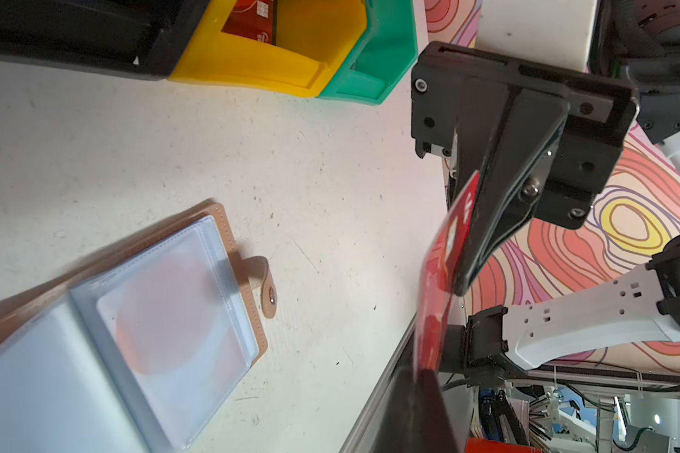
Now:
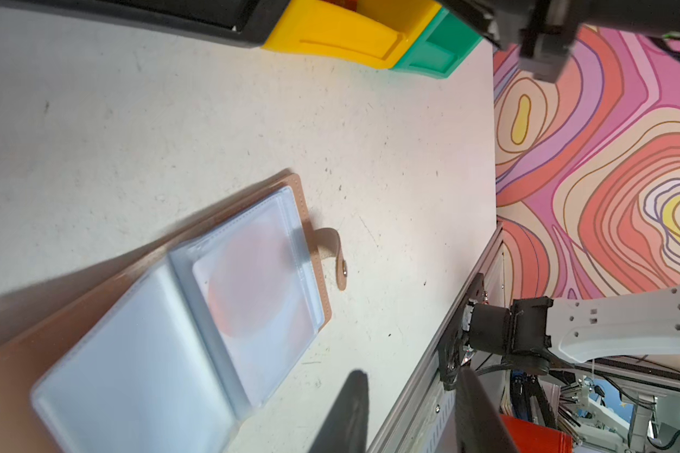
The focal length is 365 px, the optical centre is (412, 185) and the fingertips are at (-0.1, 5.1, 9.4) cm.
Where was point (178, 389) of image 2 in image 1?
[82, 435]
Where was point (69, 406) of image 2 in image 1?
out of view
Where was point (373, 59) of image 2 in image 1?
[297, 88]
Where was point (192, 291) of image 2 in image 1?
[98, 329]
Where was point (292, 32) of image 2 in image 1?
[201, 64]
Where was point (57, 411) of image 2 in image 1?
out of view
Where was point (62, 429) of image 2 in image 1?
out of view
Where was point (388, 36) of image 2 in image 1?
[309, 65]
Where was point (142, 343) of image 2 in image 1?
[35, 387]
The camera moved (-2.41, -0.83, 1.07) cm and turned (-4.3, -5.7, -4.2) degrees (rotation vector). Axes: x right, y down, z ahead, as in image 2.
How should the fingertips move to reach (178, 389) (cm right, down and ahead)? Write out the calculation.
In image 1: (82, 435)
Lens distortion: small
With the camera's turn undone = (82, 435) rotated by (4.3, 5.7, 4.2) degrees = (141, 359)
Shift in x = 141 - 178 = -37 px
Pixels from centre = 141 - 412 = -271 px
Depth = (focal length · move right - pixels from centre · move ahead) / shift = (365 · (-2.41) - (-271) · 1.07) / (-37) = (-879.65 - (-289.97)) / (-37) = -589.68 / (-37) = 15.9 cm
Right of the camera ≈ -10.2 cm
Down from the camera ≈ 8.3 cm
Offset = (right, down, depth) - fingertips = (-10.2, 8.3, 15.9) - (-0.1, 5.1, 9.4) = (-10.1, 3.2, 6.5) cm
Is that point where the fingertips would close? no
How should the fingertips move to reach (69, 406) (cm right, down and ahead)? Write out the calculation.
In image 1: out of view, so can't triangulate
Depth ≈ 10.9 cm
Right of the camera ≈ -10.3 cm
Down from the camera ≈ 6.2 cm
Offset = (right, down, depth) - fingertips = (-10.3, 6.2, 10.9) - (-0.1, 5.1, 9.4) = (-10.2, 1.1, 1.5) cm
Is that point where the fingertips would close? no
